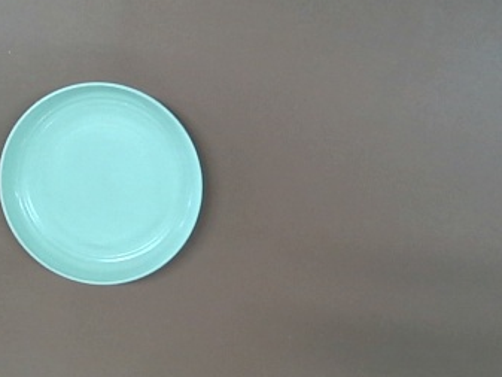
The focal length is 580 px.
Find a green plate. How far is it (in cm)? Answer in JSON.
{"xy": [102, 175], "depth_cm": 57.5}
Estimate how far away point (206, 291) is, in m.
0.59
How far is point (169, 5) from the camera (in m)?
0.55
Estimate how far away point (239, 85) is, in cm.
55.6
